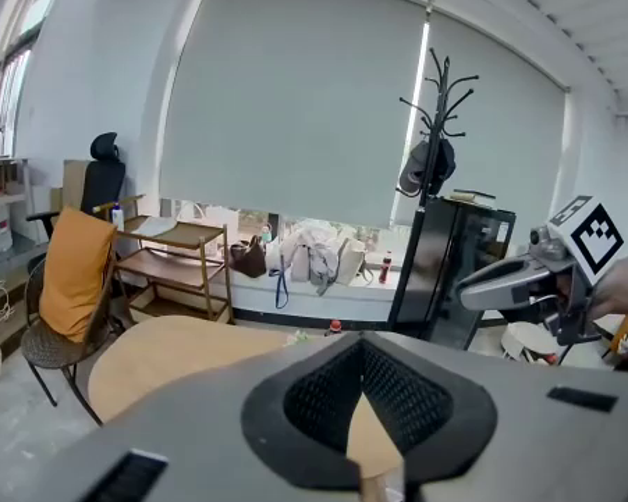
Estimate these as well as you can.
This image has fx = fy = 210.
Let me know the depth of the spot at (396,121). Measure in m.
~1.184 meters.
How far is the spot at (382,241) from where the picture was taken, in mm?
~1701 millimeters.
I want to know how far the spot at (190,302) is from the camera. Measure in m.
~1.455 meters.
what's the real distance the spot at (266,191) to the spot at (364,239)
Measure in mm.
~877 millimeters.
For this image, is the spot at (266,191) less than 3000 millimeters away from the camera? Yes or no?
Yes.
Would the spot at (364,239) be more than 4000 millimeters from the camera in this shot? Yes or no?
No.
